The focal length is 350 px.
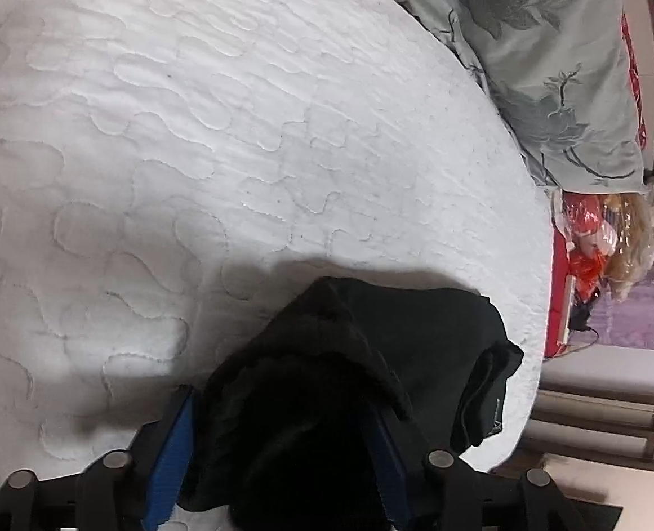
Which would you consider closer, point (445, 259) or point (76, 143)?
point (76, 143)

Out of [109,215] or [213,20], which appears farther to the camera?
[213,20]

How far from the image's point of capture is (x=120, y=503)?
0.051 metres

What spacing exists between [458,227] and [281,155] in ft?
0.594

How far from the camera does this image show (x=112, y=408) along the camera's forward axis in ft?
0.290

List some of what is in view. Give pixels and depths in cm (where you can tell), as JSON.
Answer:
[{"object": "grey floral pillow", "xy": [550, 45]}, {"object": "white quilted bed", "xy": [128, 158], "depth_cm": 9.8}]

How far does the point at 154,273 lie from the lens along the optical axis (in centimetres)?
10.4

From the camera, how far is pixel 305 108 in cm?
15.8

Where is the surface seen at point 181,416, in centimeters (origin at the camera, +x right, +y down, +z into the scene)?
(-4.1, 4.2, 8.5)

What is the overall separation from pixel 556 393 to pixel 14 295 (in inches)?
113.80

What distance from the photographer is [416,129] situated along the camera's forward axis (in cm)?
23.4

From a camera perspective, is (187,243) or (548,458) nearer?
(187,243)

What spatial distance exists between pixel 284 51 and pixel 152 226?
0.374 ft

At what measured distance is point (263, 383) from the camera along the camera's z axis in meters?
0.101

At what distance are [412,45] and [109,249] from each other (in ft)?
0.944

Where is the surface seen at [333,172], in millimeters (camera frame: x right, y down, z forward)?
(4, -46, 169)

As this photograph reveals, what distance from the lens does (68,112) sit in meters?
0.083

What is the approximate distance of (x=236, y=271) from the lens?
0.127m
